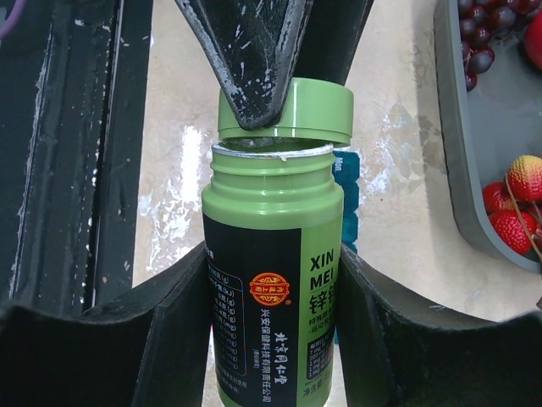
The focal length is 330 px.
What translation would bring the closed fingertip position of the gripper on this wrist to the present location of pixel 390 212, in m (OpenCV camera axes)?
(0.113, -0.014, 0.179)

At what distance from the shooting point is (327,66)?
13.9 cm

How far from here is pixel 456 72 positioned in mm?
294

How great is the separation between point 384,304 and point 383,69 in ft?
1.131

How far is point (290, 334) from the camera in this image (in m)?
0.109

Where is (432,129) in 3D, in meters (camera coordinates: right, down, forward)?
(0.163, -0.083, 0.349)

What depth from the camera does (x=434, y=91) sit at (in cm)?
35.9

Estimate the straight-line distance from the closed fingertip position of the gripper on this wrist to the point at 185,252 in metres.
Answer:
0.186

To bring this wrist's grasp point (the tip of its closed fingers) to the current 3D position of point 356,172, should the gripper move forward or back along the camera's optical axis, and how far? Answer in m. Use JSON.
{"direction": "forward", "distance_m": 0.162}

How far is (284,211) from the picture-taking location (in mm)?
93

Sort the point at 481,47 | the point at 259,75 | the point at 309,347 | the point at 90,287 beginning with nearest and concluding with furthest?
the point at 259,75
the point at 309,347
the point at 90,287
the point at 481,47

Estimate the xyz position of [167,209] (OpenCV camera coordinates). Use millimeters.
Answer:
(-106, 0, 321)

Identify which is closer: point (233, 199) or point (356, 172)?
point (233, 199)

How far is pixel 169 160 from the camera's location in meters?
0.331

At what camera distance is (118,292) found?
0.306m

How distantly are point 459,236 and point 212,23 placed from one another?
0.315 meters

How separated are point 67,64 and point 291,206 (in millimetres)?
368

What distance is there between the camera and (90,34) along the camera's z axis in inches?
13.95

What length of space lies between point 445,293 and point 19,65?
0.482 m

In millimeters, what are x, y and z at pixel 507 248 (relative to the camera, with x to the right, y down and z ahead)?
(182, 31, 260)

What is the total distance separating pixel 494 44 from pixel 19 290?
0.542 meters

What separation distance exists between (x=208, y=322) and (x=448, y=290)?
269 millimetres

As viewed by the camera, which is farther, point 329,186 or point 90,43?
point 90,43

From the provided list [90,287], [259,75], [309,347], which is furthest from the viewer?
[90,287]

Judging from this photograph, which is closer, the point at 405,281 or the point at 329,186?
the point at 329,186

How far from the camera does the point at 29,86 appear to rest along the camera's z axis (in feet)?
1.097

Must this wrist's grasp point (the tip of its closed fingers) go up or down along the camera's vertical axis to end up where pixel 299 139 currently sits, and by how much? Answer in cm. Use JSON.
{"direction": "up", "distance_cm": 3.8}
